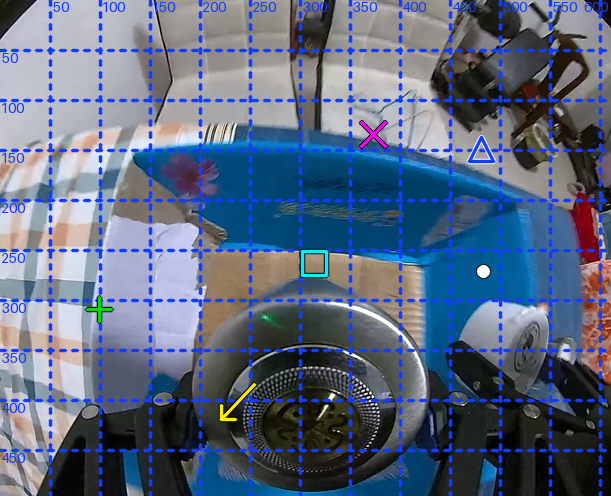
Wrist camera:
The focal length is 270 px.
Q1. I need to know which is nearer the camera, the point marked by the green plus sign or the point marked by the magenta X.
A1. It looks like the point marked by the green plus sign is nearer.

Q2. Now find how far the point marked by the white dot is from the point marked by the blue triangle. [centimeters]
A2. Around 153.0 cm.

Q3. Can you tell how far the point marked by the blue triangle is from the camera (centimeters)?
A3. Depth: 129.9 cm.

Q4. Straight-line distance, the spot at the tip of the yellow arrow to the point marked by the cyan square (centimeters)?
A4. About 21.2 cm, straight-line.

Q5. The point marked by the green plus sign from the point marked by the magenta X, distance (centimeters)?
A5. 73.2 cm or so.

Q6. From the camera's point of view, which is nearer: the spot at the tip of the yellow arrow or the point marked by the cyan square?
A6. The spot at the tip of the yellow arrow is in front.

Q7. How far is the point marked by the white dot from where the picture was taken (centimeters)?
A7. 21.5 cm or so.

